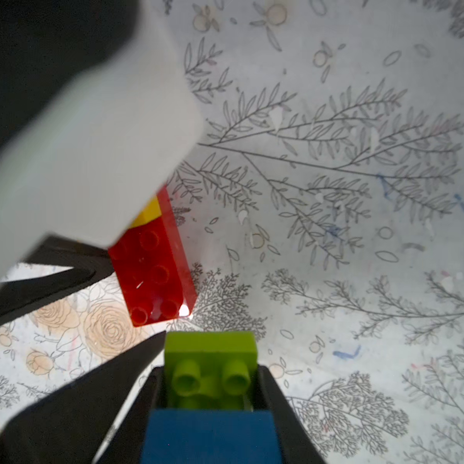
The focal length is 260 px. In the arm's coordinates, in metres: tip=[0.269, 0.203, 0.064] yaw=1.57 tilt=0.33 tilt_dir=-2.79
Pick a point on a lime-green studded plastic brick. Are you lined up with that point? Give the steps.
Lime-green studded plastic brick: pixel (209, 360)
Going straight down, the gripper lands at: (211, 380)
Gap right in the image ~ 0.000 m
Gap up in the image ~ 0.011 m
Image right, in the arm's axes = (cos(yaw), sin(yaw)) = (cos(1.57), sin(1.57)) = (0.001, 1.000)
Image up, in the arm's axes = (-sin(yaw), cos(yaw)) = (-1.000, 0.001)
Move = gap right * image right + gap up * image up = 0.000 * (0.001, 1.000) + 0.011 * (-1.000, 0.001) = (-0.011, 0.000) m
Target = tip + move = (0.269, 0.203) + (-0.011, 0.000) = (0.258, 0.203) m
Length of the move = sqrt((-0.011)**2 + 0.000**2) = 0.011 m
Lined up (within 0.02 m)? 0.011 < 0.02, so yes
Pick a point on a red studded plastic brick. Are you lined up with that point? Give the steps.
Red studded plastic brick: pixel (147, 255)
Going straight down, the gripper lands at: (211, 380)
Gap right in the image ~ -0.031 m
Gap up in the image ~ 0.036 m
Image right, in the arm's axes = (cos(yaw), sin(yaw)) = (cos(1.57), sin(1.57)) = (0.001, 1.000)
Image up, in the arm's axes = (-sin(yaw), cos(yaw)) = (-1.000, 0.001)
Move = gap right * image right + gap up * image up = -0.031 * (0.001, 1.000) + 0.036 * (-1.000, 0.001) = (-0.036, -0.031) m
Target = tip + move = (0.269, 0.203) + (-0.036, -0.031) = (0.233, 0.172) m
Length of the move = sqrt((-0.036)**2 + (-0.031)**2) = 0.048 m
Lined up (within 0.02 m)? 0.048 >= 0.02, so no
